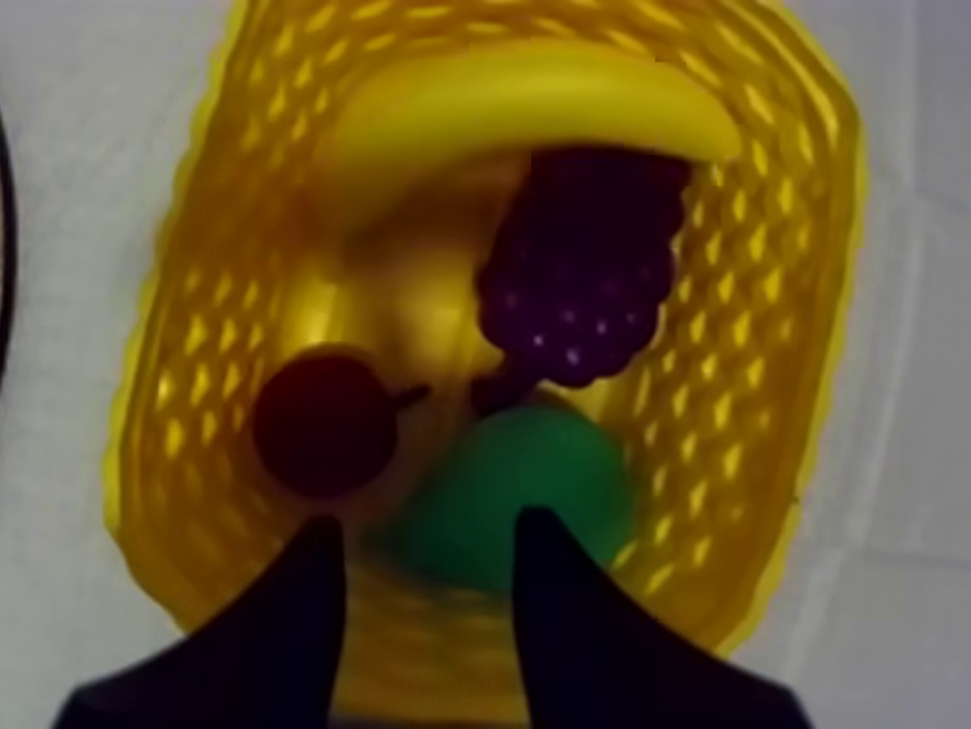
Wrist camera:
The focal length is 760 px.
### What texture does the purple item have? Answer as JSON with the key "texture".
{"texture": "bumpy"}

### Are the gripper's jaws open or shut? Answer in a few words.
Open.

### How wide must the gripper open to fit around the small red fruit seen at (324, 417)? (in cm) A rough figure will do. Spell it out.
five centimetres

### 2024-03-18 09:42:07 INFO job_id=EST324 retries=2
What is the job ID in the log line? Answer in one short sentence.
The job ID is EST324.

### Find the depth of the small red fruit seen at (324, 417). (in cm) A rough figure will do. Spell it out.
twenty-five centimetres

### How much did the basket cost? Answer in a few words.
Can't tell from the photo.

